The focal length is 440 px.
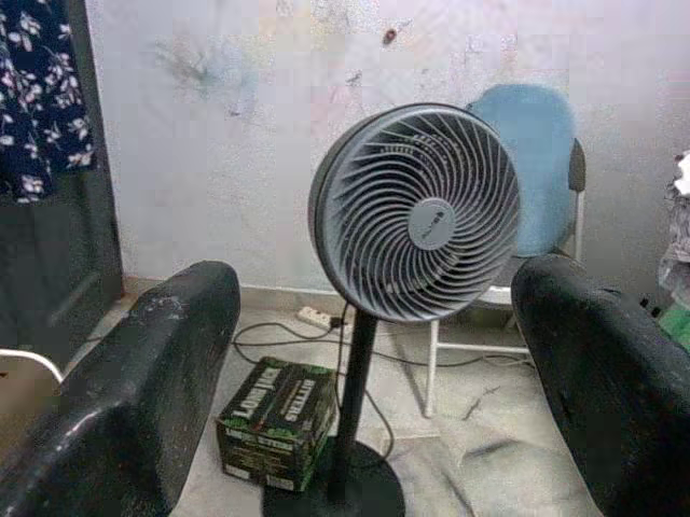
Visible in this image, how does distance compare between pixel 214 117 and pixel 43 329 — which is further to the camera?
pixel 214 117

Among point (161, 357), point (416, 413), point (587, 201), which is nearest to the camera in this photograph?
point (161, 357)

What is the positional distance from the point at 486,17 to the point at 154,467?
1279 millimetres

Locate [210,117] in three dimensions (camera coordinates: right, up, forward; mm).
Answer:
(-352, 363, 1136)

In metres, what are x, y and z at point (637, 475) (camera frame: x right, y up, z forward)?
(0.042, -0.031, 0.063)

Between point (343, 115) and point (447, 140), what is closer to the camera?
point (447, 140)

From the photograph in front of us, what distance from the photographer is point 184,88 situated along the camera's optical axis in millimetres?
1103

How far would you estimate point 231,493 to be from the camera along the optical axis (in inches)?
33.93

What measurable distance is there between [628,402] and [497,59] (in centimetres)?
126.0

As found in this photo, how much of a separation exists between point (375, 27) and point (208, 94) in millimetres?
451

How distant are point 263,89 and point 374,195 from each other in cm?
76.5

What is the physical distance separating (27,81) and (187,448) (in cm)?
94.2

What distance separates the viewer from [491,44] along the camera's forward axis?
3.708 ft

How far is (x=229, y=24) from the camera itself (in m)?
1.054

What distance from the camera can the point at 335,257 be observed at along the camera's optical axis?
49.8 centimetres

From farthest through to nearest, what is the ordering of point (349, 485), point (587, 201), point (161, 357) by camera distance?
point (587, 201) → point (349, 485) → point (161, 357)

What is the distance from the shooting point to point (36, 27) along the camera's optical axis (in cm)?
76.8

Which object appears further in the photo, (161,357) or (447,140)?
(447,140)

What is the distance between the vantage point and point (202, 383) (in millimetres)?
79

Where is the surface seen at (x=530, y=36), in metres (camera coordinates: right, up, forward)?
(0.474, 0.574, 1.128)

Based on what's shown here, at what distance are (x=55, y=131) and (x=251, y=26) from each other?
50.8cm

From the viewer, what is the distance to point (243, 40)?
107.1 cm

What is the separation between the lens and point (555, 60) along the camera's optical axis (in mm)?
1155
